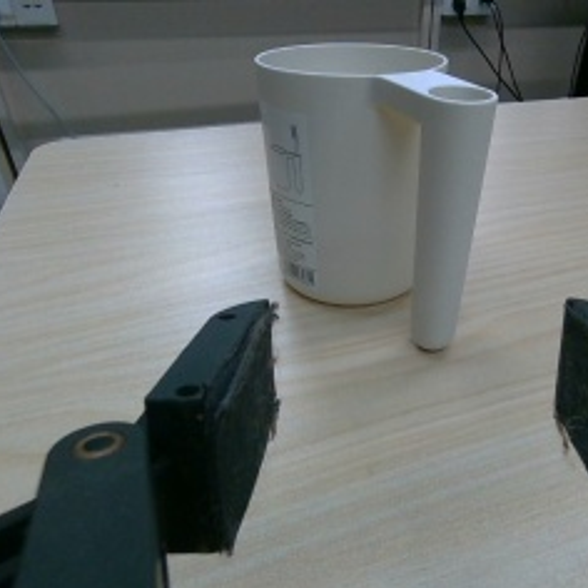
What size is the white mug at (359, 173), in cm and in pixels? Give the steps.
Actual size ≈ 11.5 cm
Edge pixels: (338, 302), (381, 46)
Size in the image = √((381 − 338)² + (302 − 46)²) = 260 px
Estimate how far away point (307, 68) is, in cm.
23.7
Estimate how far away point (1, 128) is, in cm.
140.0
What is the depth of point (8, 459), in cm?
16.9
